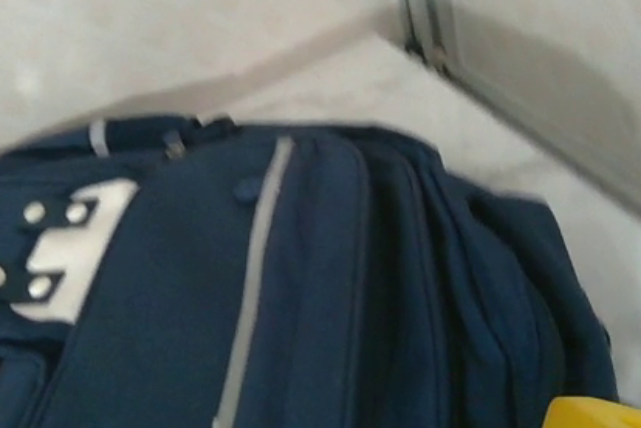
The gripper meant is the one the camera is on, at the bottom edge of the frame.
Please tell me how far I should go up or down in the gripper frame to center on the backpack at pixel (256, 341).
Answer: down by 9.8 cm
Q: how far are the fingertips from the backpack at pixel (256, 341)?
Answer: 17.5 cm
